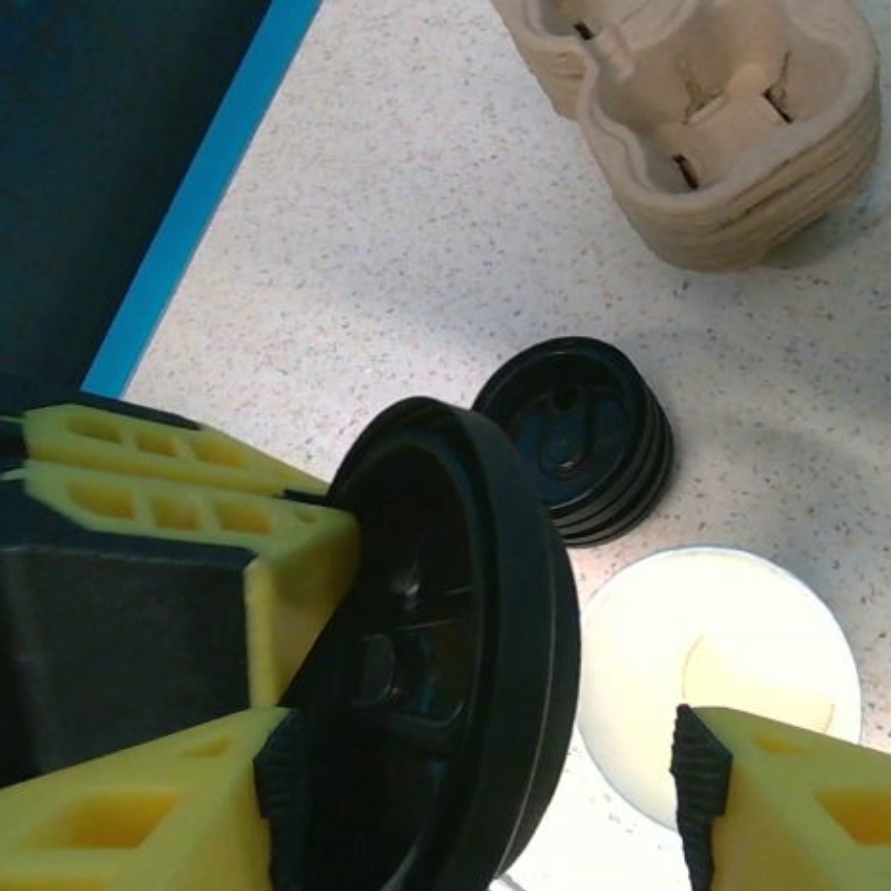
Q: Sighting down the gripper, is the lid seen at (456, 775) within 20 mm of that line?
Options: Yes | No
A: Yes
